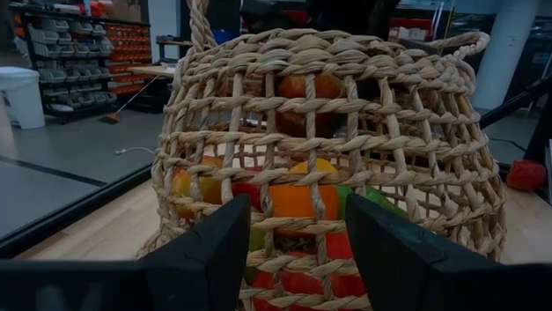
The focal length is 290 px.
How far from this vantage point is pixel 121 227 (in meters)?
0.378

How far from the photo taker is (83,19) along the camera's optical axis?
3.662 metres

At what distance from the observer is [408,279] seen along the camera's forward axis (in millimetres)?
67

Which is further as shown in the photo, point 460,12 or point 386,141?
point 460,12

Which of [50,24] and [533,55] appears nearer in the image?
[50,24]

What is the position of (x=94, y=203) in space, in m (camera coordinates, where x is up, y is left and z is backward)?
(-0.070, 0.266, -0.415)

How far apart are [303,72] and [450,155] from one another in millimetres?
95

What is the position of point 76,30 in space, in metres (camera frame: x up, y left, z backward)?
(1.594, 2.547, -3.624)

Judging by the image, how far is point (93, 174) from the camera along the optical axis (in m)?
2.342

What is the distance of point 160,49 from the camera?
496.6 centimetres

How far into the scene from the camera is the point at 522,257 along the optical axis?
1.260 feet

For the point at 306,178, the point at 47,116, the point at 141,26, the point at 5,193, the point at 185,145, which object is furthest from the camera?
the point at 141,26

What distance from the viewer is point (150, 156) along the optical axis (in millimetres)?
2805

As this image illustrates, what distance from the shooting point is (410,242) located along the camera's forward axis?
2.68 inches

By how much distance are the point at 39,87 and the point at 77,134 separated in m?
0.658

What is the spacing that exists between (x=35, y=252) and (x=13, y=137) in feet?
11.748

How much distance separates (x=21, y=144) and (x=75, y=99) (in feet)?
3.558

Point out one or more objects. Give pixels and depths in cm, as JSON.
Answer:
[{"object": "basket wall", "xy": [297, 205], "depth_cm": 15.0}]
